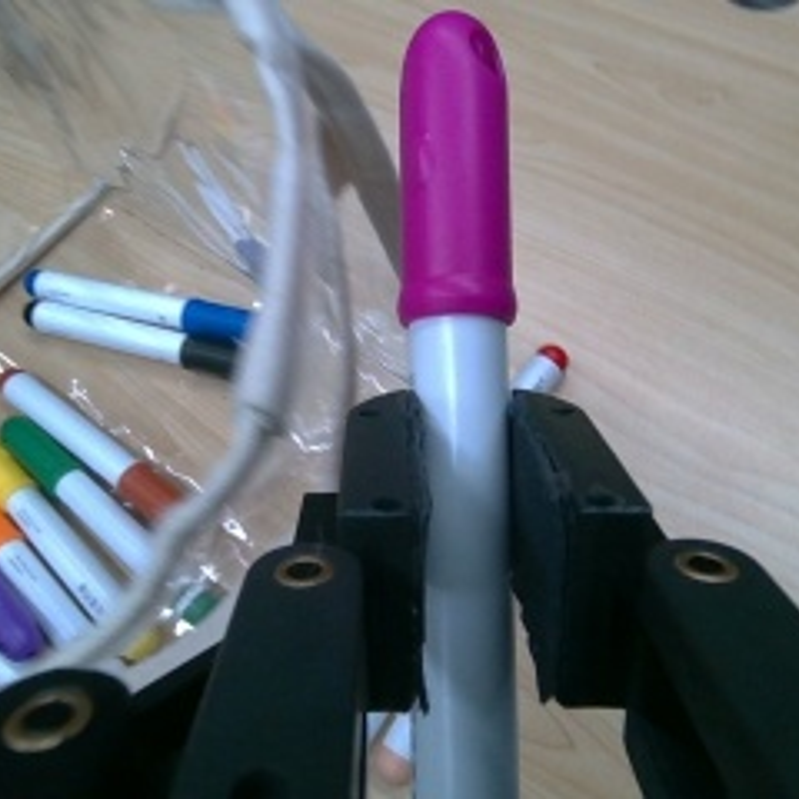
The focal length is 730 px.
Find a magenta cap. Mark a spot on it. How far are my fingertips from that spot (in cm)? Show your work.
Where the fingertips would meet: pixel (455, 441), depth ≈ 11.2 cm
Magenta cap: pixel (454, 281), depth ≈ 10.5 cm
Forward = object depth - fingertip depth = 10.5 - 11.2 = -0.7 cm
Right of the fingertips ≈ -0.1 cm
Down from the fingertips ≈ -2.4 cm
Distance = sqrt(forward^2 + right^2 + down^2) = sqrt((-0.7)^2 + (-0.1)^2 + (-2.4)^2) = 2.5 cm
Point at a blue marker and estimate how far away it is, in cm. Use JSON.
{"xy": [211, 321], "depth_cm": 32.2}
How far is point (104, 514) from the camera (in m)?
0.29
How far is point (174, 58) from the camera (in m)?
0.43
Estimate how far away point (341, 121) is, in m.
0.14
